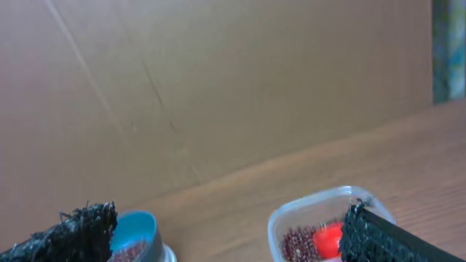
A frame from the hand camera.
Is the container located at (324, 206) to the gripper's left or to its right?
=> Right!
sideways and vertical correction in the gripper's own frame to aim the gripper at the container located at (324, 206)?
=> 144 mm to the right / 190 mm down.
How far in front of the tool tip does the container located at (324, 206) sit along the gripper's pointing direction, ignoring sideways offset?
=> About 214 mm.
